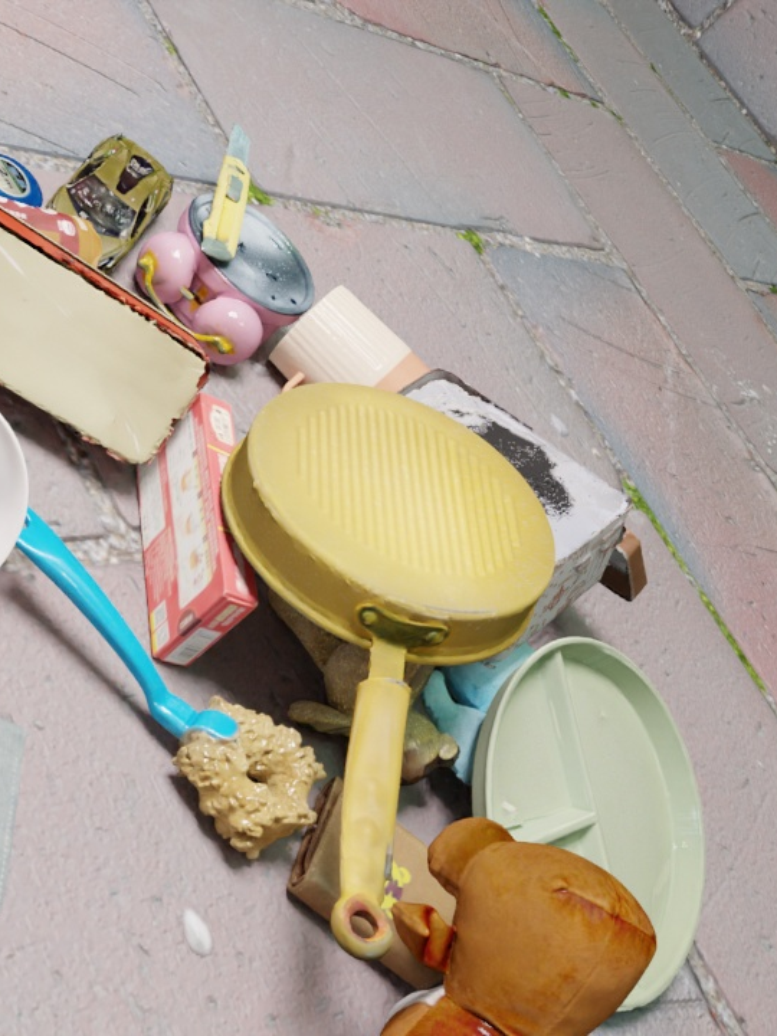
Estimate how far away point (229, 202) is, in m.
0.980
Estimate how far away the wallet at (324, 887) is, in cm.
74.5
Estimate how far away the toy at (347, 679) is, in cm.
81.6
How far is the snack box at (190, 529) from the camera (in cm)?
78.3
